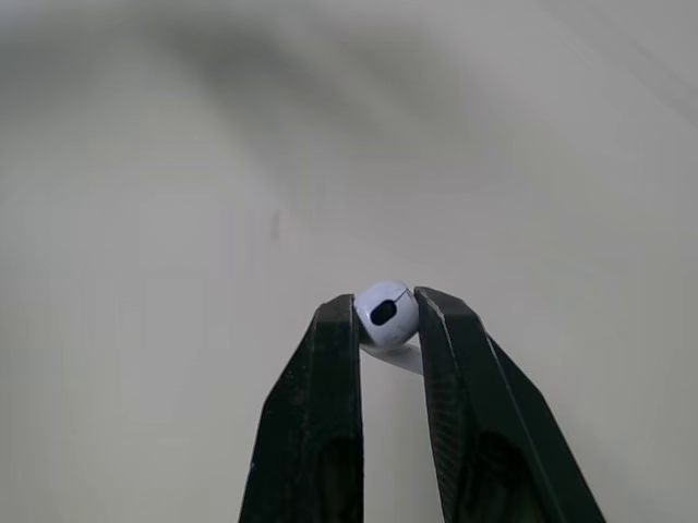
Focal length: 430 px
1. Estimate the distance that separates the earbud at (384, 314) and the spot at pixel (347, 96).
7.4 inches
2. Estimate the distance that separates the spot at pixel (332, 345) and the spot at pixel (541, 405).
1.4 inches
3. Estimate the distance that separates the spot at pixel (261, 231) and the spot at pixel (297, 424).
6.0 inches
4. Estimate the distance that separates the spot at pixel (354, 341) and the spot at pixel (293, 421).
0.7 inches
